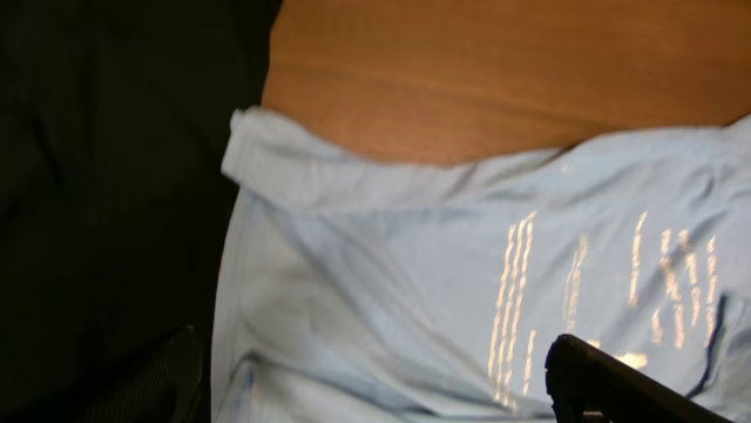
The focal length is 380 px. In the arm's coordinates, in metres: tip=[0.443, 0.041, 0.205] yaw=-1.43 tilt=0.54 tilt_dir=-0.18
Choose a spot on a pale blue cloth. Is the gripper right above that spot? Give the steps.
Pale blue cloth: pixel (413, 272)
Going straight down, the gripper lands at: (325, 269)
Error right in the image ~ 0.072 m
Error up in the image ~ -0.002 m
Image right, in the arm's axes = (cos(yaw), sin(yaw)) = (cos(-1.43), sin(-1.43)) = (0.140, -0.990)
Image up, in the arm's axes = (-sin(yaw), cos(yaw)) = (0.990, 0.140)
Move = error right * image right + error up * image up = 0.072 * (0.140, -0.990) + (-0.002) * (0.990, 0.140) = (0.008, -0.072) m
Target = tip + move = (0.443, 0.041) + (0.008, -0.072) = (0.451, -0.031) m
Distance to move = sqrt(0.008**2 + (-0.072)**2) = 0.072 m
Lined up (within 0.02 m)? 0.072 >= 0.02, so no
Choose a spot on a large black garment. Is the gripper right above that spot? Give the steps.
Large black garment: pixel (132, 72)
Going straight down, the gripper lands at: (325, 269)
Error right in the image ~ -0.136 m
Error up in the image ~ 0.137 m
Image right, in the arm's axes = (cos(yaw), sin(yaw)) = (cos(-1.43), sin(-1.43)) = (0.140, -0.990)
Image up, in the arm's axes = (-sin(yaw), cos(yaw)) = (0.990, 0.140)
Move = error right * image right + error up * image up = -0.136 * (0.140, -0.990) + 0.137 * (0.990, 0.140) = (0.117, 0.154) m
Target = tip + move = (0.443, 0.041) + (0.117, 0.154) = (0.560, 0.195) m
Distance to move = sqrt(0.117**2 + 0.154**2) = 0.193 m
Lined up (within 0.02 m)? 0.193 >= 0.02, so no
